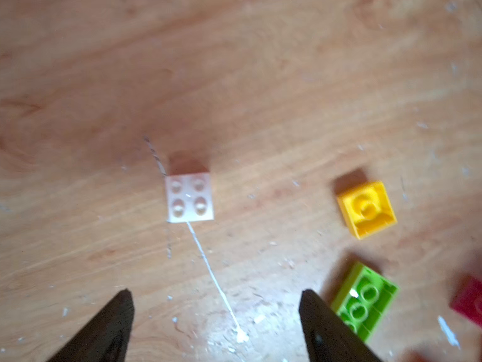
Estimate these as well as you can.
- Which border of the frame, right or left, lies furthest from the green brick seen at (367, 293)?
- Left
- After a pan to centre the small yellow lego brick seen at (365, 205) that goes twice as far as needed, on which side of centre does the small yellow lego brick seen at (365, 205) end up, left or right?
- Left
